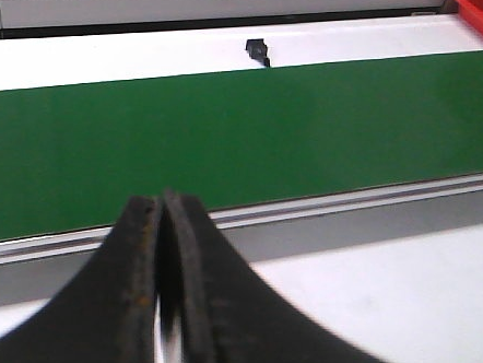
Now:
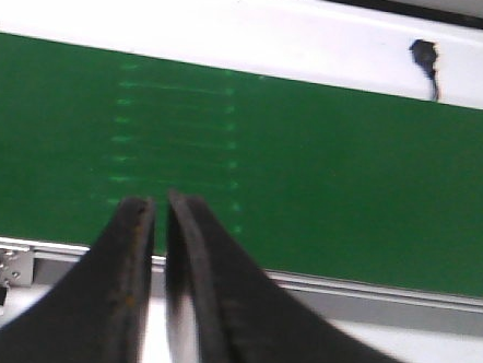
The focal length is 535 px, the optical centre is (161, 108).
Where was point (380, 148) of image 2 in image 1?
[220, 112]
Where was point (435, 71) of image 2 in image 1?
[268, 60]
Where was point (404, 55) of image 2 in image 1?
[242, 54]
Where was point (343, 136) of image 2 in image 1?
[188, 111]
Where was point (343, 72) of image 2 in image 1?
hidden
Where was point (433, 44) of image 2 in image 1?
[262, 39]
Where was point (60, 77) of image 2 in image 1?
out of view
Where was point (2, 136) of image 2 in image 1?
out of view
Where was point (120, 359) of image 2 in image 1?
on the gripper
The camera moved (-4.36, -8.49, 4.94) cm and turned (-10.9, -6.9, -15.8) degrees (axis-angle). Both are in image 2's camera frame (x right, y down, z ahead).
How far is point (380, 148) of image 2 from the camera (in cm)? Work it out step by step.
Same point in image 1: (220, 112)
Lens distortion: small
Without the rotation = (220, 112) rotated by (10.9, 6.9, 15.8) degrees = (298, 35)
Shift in y = 35 - 148 = -113 px
Pixels from centre = 35 - 108 = -73 px
Depth = (focal length · move down - pixels from centre · move ahead) / shift = (535 · (-8.49) - (-73) · 4.94) / (-113) = (-4542.15 - (-360.62)) / (-113) = -4181.53 / (-113) = 37.0 cm
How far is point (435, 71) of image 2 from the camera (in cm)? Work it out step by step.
Same point in image 1: (268, 60)
Lens distortion: small
Without the rotation = (268, 60) rotated by (10.9, 6.9, 15.8) degrees = (365, -5)
Shift in y = -5 - 71 = -76 px
Pixels from centre = -5 - 108 = -113 px
Depth = (focal length · move down - pixels from centre · move ahead) / shift = (535 · (-8.49) - (-113) · 4.94) / (-76) = (-4542.15 - (-558.22)) / (-76) = -3983.93 / (-76) = 52.4 cm
